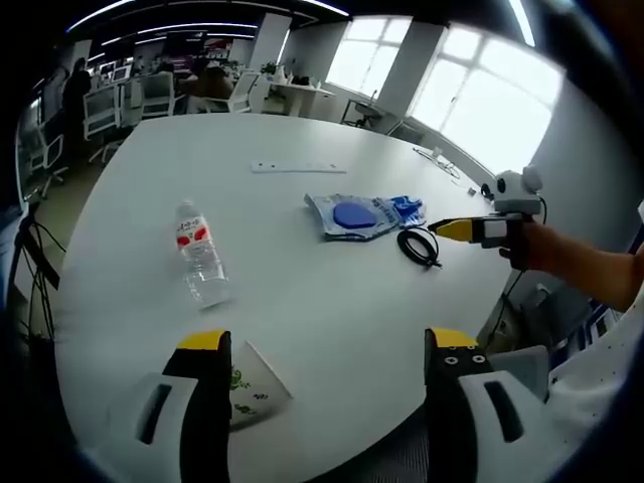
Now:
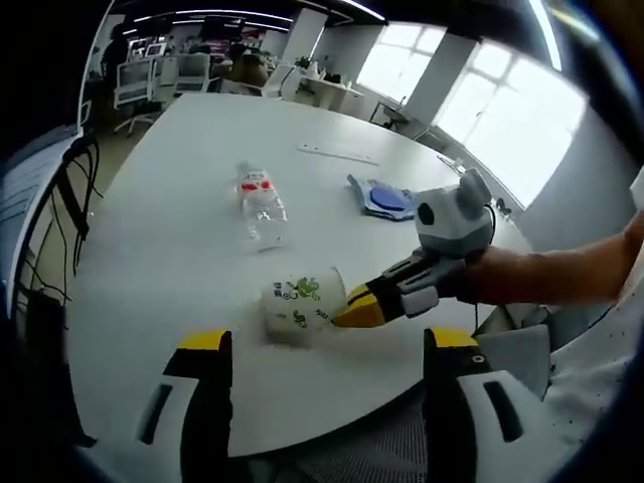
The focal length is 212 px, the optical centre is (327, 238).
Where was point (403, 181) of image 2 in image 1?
[374, 187]
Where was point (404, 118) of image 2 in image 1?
[376, 113]
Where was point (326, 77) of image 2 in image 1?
[294, 81]
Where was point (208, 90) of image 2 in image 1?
[175, 109]
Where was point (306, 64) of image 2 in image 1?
[272, 70]
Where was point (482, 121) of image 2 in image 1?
[457, 106]
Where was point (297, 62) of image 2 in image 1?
[263, 69]
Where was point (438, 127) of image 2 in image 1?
[412, 117]
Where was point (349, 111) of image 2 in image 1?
[320, 112]
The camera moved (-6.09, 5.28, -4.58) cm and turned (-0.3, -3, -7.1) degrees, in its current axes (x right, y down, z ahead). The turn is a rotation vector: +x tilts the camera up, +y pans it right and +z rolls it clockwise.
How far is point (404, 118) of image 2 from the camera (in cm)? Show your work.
Same point in image 1: (376, 113)
Lens distortion: too large to triangulate
Depth: about 256.6 cm
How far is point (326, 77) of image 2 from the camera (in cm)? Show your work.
Same point in image 1: (294, 81)
Lens distortion: too large to triangulate
Depth: about 288.5 cm
